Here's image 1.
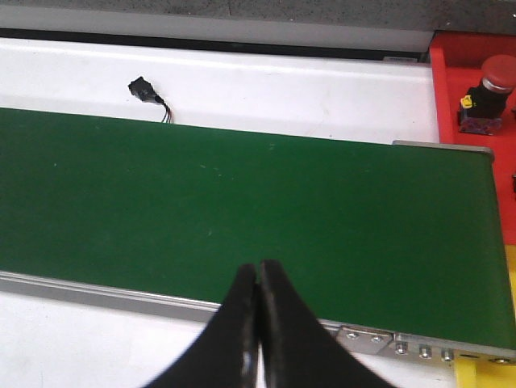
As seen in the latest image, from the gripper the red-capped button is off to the right.
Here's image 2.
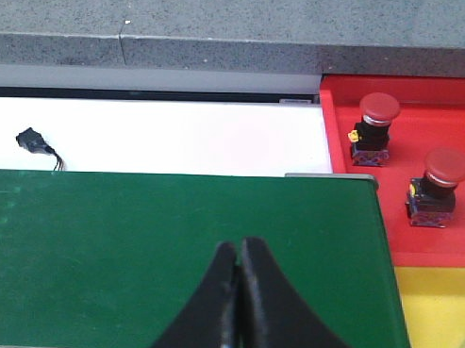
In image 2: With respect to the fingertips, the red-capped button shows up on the right side of the frame.
